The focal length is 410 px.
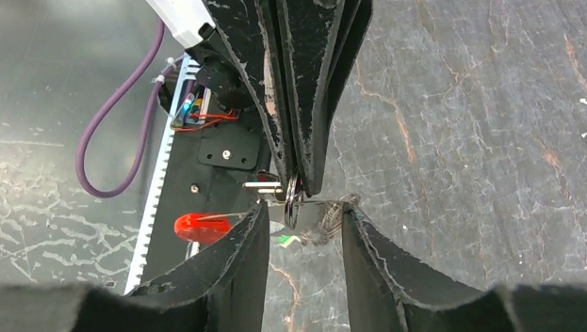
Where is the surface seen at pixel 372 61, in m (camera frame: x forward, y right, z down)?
(0.518, 0.102, -0.134)

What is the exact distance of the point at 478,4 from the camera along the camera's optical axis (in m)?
0.542

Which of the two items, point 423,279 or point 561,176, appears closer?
point 423,279

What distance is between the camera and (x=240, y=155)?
0.466 meters

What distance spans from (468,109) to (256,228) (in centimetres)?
44.9

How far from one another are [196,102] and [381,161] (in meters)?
0.234

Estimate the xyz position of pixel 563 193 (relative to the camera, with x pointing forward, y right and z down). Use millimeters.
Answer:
(458, 314, 32)

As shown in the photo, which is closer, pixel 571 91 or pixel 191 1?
pixel 191 1

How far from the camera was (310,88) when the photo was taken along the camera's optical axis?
12.4cm

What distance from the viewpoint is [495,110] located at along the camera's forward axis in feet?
1.616

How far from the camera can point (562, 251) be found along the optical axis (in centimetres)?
43.7

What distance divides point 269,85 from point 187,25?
262 millimetres

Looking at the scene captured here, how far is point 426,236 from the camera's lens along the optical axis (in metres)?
0.446

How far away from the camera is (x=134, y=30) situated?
1.754ft

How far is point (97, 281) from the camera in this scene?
43.6 cm

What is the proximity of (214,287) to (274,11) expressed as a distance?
2.96 inches
